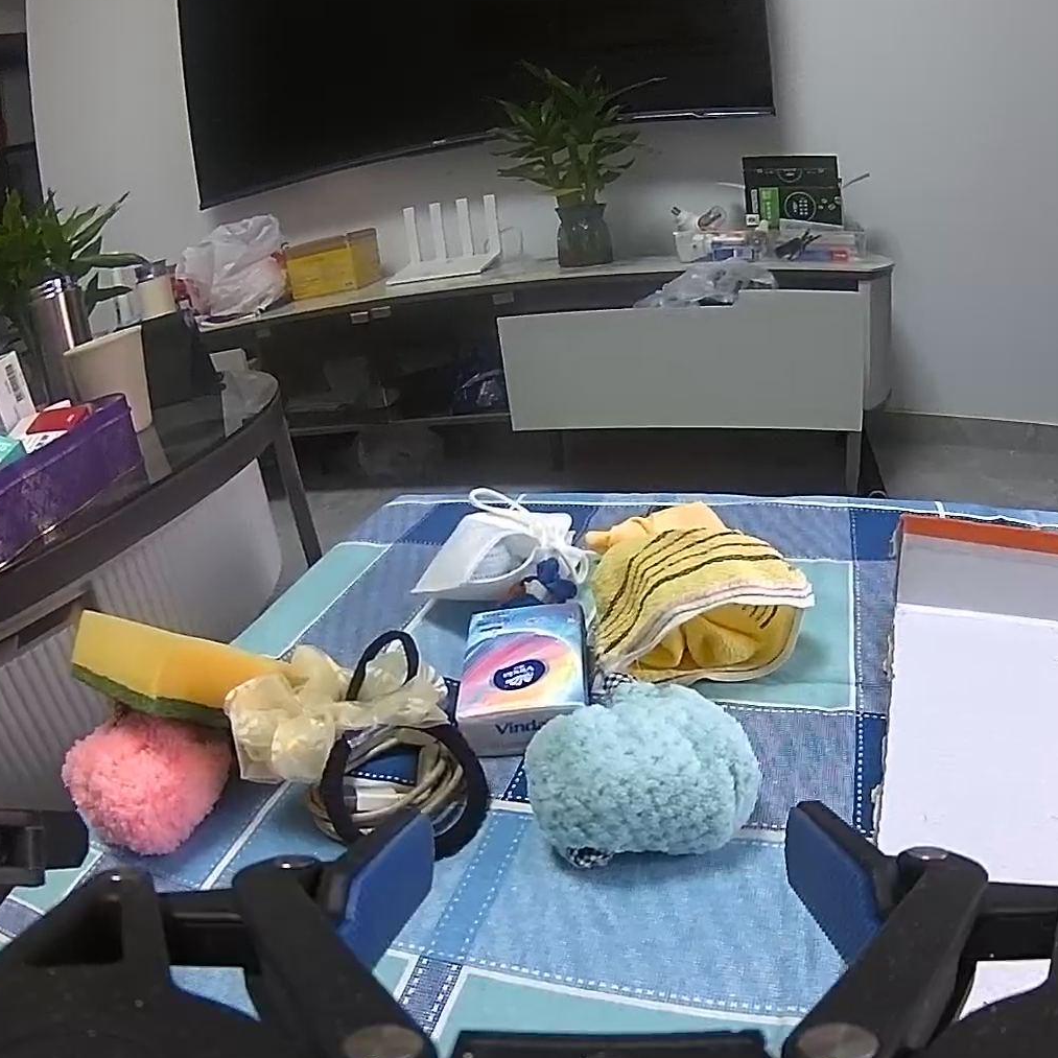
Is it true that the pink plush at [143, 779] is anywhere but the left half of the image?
no
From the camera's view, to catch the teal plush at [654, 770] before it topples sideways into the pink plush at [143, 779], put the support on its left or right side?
left
